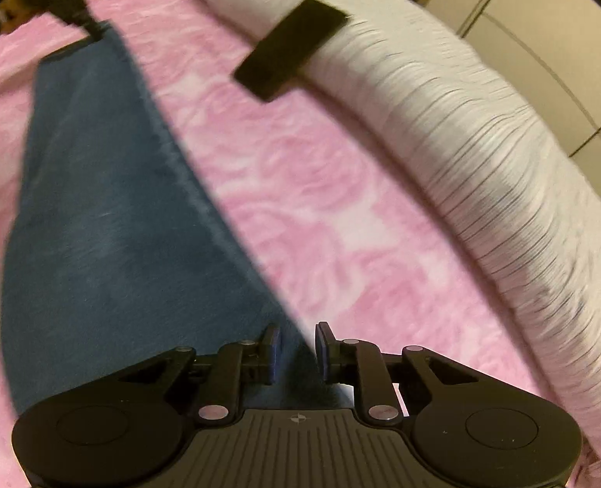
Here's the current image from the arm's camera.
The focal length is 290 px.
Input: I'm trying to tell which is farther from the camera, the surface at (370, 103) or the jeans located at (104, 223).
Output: The surface at (370, 103), it's more distant.
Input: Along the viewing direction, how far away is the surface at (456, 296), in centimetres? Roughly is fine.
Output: Somewhere near 26 cm.
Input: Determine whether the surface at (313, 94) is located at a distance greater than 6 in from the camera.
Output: yes
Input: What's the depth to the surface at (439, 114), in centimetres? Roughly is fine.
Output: Close to 25 cm.
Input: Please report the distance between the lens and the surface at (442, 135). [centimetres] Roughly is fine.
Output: Looks like 25 cm.
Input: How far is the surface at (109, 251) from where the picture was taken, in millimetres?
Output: The depth is 181 mm.
